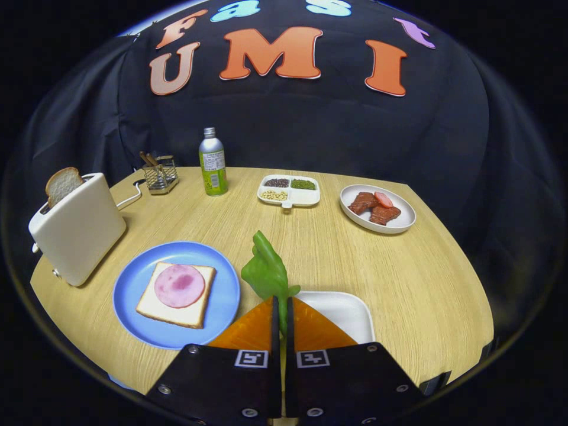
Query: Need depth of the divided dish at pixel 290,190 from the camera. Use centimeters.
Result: 49.9 centimeters
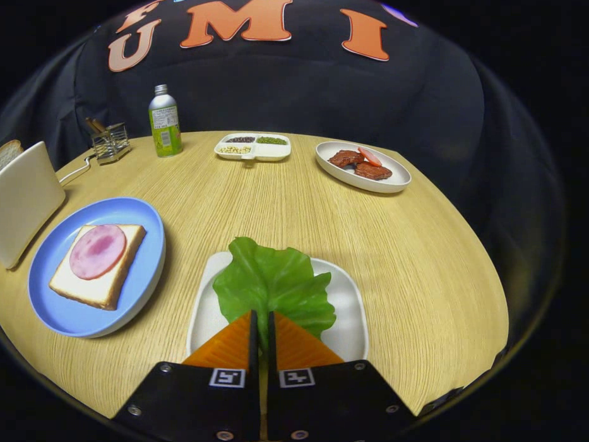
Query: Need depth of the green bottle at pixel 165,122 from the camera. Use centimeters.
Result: 32.2 centimeters
